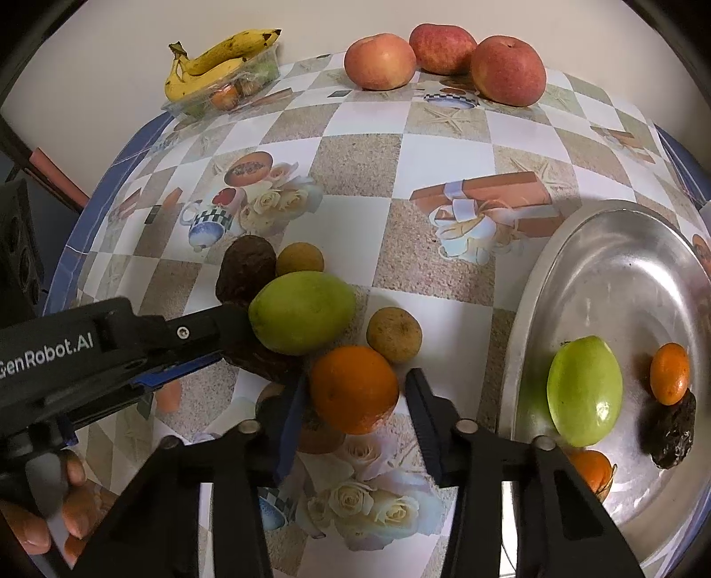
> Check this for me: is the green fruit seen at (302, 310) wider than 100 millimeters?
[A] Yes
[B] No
B
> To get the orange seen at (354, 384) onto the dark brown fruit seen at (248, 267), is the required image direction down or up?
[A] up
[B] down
A
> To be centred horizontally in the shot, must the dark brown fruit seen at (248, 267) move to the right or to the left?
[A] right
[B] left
A
